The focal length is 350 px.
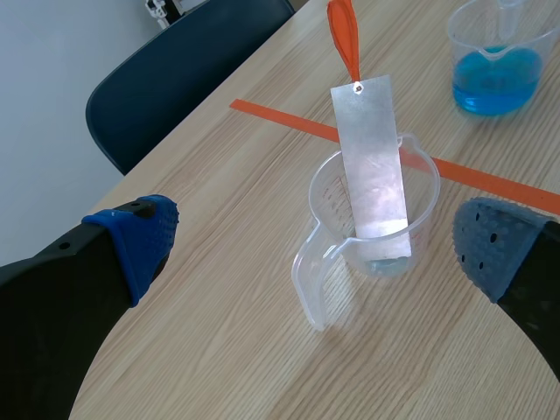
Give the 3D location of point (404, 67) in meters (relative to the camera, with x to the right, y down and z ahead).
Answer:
(0.159, -0.194, 0.446)

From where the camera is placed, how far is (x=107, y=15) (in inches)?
52.92

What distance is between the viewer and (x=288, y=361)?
28.2cm

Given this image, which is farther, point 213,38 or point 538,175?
point 213,38

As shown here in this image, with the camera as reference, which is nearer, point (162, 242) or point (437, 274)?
point (162, 242)

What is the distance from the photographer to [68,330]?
0.072m

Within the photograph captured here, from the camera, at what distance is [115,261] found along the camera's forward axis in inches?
3.48

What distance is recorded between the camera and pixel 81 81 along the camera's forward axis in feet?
3.896

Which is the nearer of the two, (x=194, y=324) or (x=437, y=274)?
(x=437, y=274)

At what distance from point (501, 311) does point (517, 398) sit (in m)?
0.058

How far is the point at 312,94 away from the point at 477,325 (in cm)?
35.3

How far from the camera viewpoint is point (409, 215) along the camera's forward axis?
29.6 cm

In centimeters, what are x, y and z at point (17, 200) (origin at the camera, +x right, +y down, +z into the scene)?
(-71.9, -4.2, 92.0)

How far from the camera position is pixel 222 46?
2.069 feet

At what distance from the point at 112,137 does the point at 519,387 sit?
60.1 cm

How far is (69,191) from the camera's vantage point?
1.085 meters

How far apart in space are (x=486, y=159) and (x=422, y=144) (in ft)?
0.209

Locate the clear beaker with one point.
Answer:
(328, 187)
